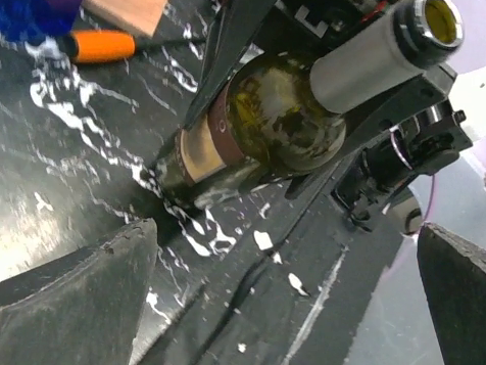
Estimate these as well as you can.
### aim check on the bottle at pixel (269, 132), tolerance 0.02 metres
nope

### From the jaws, how far left or right is the orange-handled screwdriver? Tell me briefly.
Probably 0.176 metres left.

### How far forward along the approach axis does the bottle at pixel (269, 132) sit relative to the gripper's fingertips? Tell me briefly.
0.086 metres more.

### Moving forward 0.1 metres along where it's aimed, does the hand stay short of the orange-handled screwdriver?
yep

